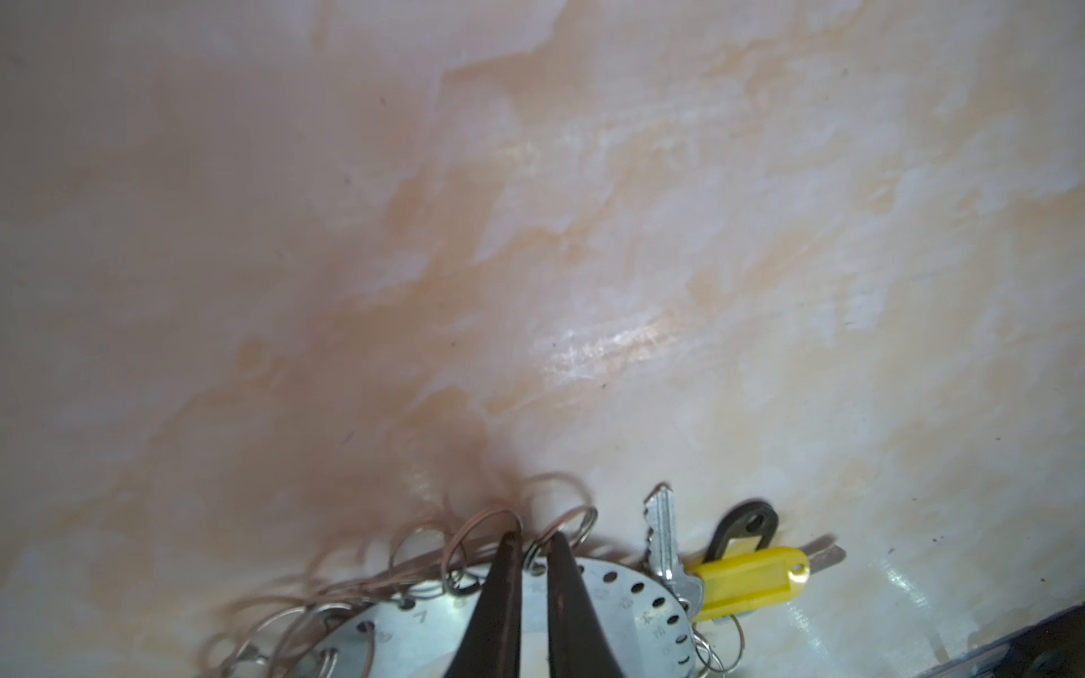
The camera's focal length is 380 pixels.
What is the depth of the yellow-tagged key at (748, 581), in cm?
12.7
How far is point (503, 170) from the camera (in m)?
0.07
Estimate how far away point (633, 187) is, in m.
0.08
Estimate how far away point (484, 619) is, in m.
0.07
